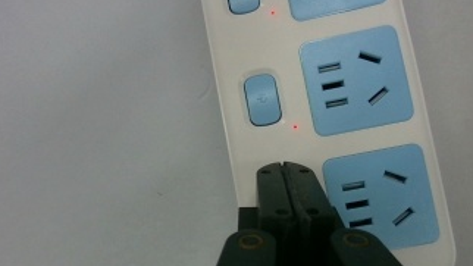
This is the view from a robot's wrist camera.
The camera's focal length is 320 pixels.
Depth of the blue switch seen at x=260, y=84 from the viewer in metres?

about 0.114 meters

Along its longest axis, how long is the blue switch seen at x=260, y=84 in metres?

about 0.018 meters

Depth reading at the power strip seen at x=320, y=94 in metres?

about 0.112 meters

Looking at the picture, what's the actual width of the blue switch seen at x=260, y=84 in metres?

about 0.012 meters

